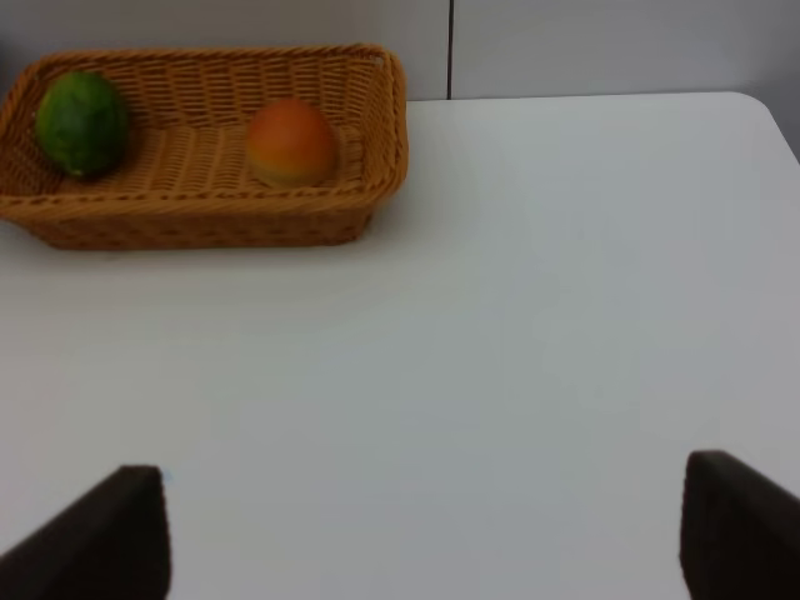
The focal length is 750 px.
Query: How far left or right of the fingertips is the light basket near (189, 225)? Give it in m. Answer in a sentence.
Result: Relative to the jaws, the side-to-side position of the light basket near (189, 225) is 0.145 meters to the left.
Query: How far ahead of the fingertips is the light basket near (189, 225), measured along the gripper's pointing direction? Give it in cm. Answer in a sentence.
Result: Along where the gripper points, the separation between its tips and the light basket near (189, 225) is 39.6 centimeters.
